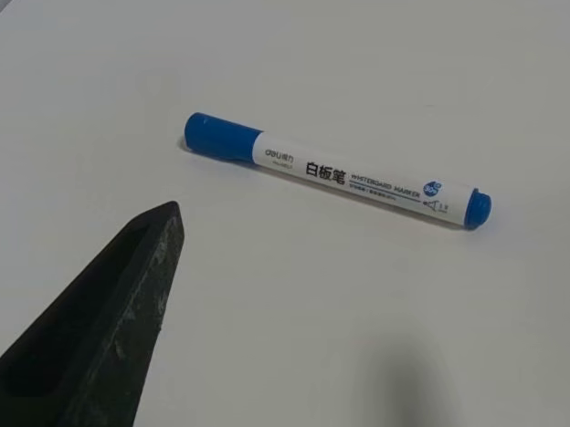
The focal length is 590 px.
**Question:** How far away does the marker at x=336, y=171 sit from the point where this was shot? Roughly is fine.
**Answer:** 25 centimetres or so.

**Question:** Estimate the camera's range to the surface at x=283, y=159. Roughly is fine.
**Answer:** It's roughly 26 centimetres from the lens.

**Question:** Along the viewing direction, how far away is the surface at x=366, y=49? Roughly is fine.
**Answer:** It's roughly 35 centimetres from the lens.

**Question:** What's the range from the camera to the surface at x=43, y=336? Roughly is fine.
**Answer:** Maybe 9 centimetres.

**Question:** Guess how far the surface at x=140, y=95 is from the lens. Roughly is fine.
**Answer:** 33 centimetres.

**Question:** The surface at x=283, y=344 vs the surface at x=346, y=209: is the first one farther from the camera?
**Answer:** no

